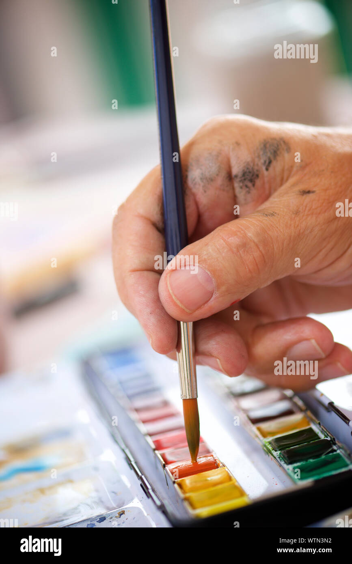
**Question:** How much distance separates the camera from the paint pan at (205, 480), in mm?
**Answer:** about 243 millimetres

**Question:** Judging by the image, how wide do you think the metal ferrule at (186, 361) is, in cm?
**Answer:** about 0.6 centimetres

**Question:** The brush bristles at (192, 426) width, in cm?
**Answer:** about 0.5 centimetres

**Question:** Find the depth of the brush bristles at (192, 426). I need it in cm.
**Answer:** about 25.5 centimetres

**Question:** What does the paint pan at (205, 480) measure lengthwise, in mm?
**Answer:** about 17 millimetres

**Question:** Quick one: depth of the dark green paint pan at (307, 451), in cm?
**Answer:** about 25.0 centimetres

